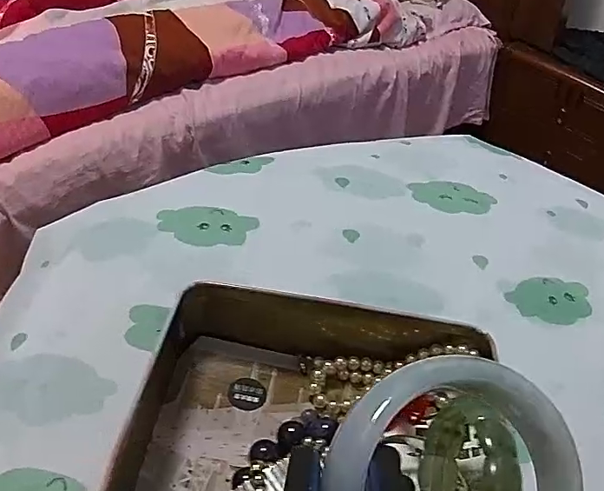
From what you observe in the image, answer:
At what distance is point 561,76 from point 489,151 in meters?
1.194

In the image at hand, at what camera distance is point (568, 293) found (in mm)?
333

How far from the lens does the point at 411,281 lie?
32.9 cm

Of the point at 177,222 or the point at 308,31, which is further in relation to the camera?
the point at 308,31

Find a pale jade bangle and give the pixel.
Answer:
(559, 474)

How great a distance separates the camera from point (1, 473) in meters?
0.192

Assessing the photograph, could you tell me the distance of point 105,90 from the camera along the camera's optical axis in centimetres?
81.2

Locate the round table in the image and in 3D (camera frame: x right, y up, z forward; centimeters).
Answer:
(507, 240), at (15.0, 0.7, 37.3)

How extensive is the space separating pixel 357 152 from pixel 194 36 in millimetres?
655

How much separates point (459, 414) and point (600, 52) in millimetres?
1719

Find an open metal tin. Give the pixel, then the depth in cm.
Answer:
[160, 361], 21.2 cm

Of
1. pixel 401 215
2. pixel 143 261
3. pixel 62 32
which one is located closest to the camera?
pixel 143 261

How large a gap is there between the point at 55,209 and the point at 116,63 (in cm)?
27.0

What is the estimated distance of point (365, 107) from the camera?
118.7 centimetres

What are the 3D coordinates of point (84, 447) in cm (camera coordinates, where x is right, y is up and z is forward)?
(-9.7, -8.5, 20.9)

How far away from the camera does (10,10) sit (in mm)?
884

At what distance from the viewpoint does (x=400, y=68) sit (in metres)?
1.258

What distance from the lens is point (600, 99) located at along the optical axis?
1.351m

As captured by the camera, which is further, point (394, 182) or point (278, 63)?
point (278, 63)

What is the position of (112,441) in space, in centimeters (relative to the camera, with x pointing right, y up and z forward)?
(-8.5, -8.4, 21.4)

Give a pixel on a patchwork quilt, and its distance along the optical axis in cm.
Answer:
(55, 66), 75.9 cm
